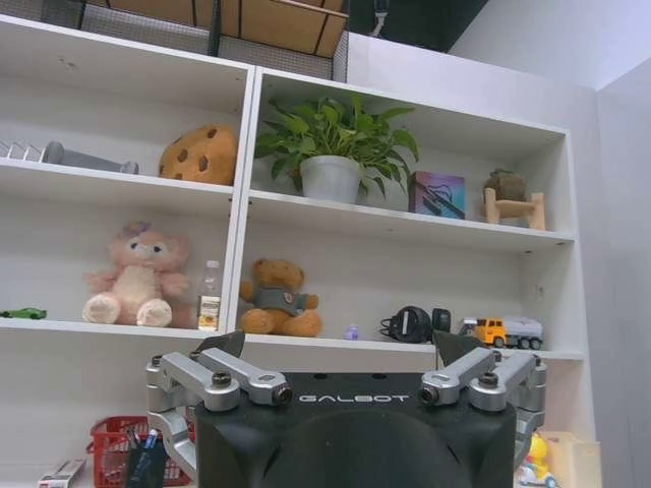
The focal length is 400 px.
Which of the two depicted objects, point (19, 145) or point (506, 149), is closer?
point (19, 145)

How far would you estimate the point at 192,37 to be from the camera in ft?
4.238

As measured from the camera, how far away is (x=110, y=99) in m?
1.177

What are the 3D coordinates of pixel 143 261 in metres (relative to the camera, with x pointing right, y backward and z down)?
(-0.442, -0.998, 0.036)

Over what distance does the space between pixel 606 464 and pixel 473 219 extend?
967 millimetres

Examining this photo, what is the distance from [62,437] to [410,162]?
1.283 metres

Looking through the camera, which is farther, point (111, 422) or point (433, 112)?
point (433, 112)

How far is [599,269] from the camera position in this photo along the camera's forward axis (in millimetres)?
1532

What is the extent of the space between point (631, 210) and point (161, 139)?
5.536 feet

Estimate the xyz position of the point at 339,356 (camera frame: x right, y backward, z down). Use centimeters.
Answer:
(5.6, -118.6, 32.4)

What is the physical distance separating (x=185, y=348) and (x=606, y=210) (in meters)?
1.658

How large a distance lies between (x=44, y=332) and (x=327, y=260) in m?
0.786

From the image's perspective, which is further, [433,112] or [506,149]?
[506,149]

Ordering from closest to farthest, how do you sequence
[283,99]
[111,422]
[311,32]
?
[111,422]
[283,99]
[311,32]

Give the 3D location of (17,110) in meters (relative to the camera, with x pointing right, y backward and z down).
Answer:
(-0.850, -1.113, -0.387)

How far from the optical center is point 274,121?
121.8cm

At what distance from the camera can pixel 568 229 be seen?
1.205 metres

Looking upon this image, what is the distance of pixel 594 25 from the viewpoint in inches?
70.24

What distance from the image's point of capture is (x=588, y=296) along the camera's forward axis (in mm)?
1495

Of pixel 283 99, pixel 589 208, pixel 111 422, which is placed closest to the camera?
pixel 111 422

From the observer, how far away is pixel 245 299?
41.68 inches

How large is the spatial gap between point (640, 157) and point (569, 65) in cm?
67.8

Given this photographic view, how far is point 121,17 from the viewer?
1.247m
